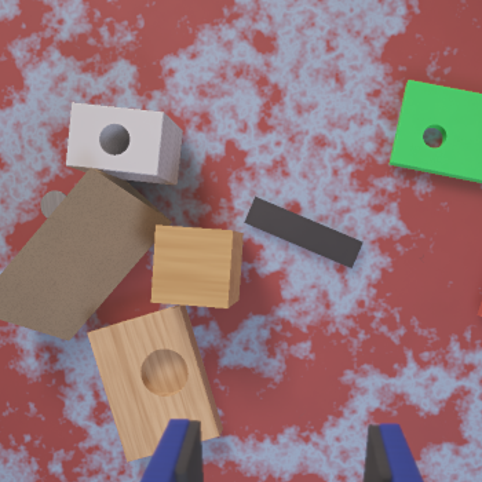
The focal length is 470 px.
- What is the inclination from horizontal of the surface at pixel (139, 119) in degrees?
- ~0°
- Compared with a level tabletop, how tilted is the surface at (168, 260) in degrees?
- ~0°
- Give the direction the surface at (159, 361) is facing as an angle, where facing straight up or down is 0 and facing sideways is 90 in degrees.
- ~1°
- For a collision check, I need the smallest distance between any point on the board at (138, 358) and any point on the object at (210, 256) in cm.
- ~0.6 cm
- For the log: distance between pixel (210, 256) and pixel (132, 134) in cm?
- ~9.6 cm
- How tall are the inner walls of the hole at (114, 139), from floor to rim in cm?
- ~3.6 cm
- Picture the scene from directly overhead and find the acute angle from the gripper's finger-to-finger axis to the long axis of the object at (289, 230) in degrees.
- ~22°
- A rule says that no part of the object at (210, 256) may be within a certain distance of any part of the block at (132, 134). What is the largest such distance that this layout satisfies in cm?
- ~3.3 cm
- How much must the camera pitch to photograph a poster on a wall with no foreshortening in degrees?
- ~82°
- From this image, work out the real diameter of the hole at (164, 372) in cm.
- ~3.6 cm
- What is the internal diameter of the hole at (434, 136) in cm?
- ~1.7 cm
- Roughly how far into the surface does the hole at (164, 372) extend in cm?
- ~1.0 cm
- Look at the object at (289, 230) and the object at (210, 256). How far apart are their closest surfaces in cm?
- ~0.7 cm
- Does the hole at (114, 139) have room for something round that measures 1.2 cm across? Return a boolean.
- True
